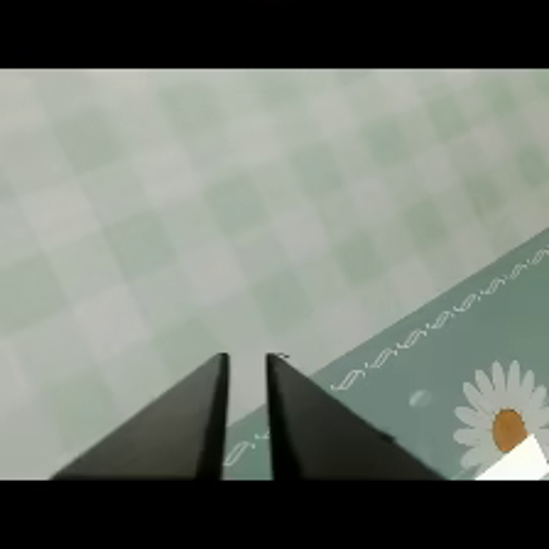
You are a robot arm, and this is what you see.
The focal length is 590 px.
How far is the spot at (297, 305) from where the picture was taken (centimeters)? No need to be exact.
It's 44 cm away.

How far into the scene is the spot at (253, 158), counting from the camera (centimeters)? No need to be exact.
44 cm.

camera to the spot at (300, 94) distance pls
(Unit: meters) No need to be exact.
0.47 m.

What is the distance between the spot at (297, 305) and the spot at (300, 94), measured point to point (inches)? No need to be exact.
Straight line: 7 in.

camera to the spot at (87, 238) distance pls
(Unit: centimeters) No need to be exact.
Roughly 38 cm.

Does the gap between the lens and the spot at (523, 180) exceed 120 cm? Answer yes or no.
No.

